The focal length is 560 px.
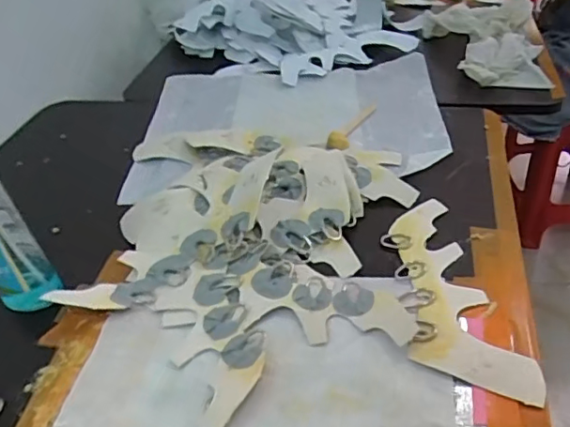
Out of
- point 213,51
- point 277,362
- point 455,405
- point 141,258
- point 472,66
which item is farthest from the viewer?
point 213,51

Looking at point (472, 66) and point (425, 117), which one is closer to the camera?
point (425, 117)

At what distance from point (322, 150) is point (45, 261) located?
28.4 centimetres

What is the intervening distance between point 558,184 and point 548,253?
0.421 m

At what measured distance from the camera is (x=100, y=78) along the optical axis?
110.2cm

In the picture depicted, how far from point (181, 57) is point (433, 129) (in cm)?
42.6

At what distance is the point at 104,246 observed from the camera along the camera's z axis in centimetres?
58.1

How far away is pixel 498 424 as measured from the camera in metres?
0.357

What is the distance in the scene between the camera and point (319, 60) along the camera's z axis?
809 millimetres

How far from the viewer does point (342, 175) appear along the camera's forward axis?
0.567 meters

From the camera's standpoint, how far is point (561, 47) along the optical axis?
4.148 ft

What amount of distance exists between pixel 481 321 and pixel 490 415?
83 millimetres

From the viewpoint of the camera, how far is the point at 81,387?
42.7 cm

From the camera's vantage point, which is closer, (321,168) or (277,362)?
(277,362)

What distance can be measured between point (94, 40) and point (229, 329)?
80.4 centimetres

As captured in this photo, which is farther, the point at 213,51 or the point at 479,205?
the point at 213,51

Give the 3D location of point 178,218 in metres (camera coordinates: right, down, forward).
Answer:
(-0.096, 0.005, 0.547)

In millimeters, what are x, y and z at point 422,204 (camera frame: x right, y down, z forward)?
(136, -9, 541)

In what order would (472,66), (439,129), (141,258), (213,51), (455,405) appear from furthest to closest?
1. (213,51)
2. (472,66)
3. (439,129)
4. (141,258)
5. (455,405)

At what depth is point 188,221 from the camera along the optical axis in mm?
539

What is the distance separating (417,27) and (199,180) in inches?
20.39

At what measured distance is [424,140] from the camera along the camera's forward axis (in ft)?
2.080

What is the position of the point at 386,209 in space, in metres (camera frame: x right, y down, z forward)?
(0.102, -0.004, 0.550)
